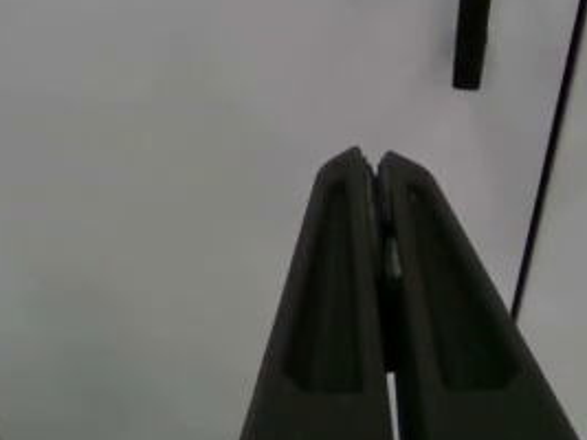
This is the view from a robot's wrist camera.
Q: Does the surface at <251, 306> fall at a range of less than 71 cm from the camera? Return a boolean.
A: True
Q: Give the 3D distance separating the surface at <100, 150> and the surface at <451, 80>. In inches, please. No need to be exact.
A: The estimated distance from the surface at <451, 80> to the surface at <100, 150> is 7 in.
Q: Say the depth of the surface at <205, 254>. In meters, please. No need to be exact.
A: The distance between the lens and the surface at <205, 254> is 0.39 m.
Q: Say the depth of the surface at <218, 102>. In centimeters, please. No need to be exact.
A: The z-distance from the camera to the surface at <218, 102> is 32 cm.
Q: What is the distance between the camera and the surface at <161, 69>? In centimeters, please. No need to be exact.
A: The range from the camera to the surface at <161, 69> is 31 cm.
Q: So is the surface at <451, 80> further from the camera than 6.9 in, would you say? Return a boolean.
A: True
